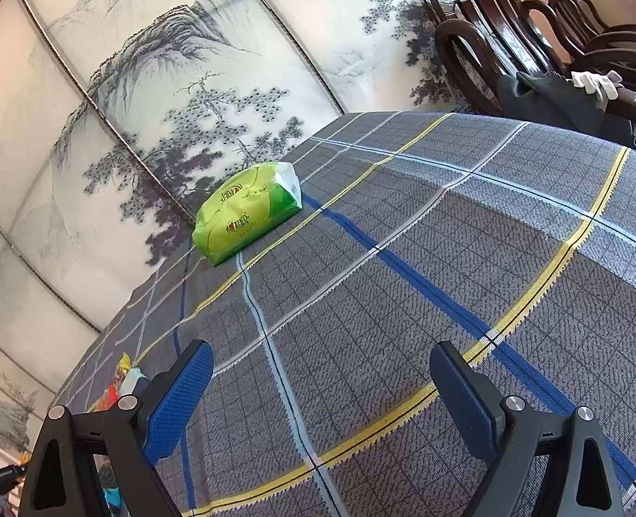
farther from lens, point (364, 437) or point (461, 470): Point (364, 437)
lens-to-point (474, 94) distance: 71.5 centimetres
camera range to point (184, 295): 35.1 centimetres
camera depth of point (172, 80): 51.4 centimetres
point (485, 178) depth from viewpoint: 18.8 centimetres
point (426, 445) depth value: 9.7 centimetres
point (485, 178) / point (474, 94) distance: 80.3 centimetres
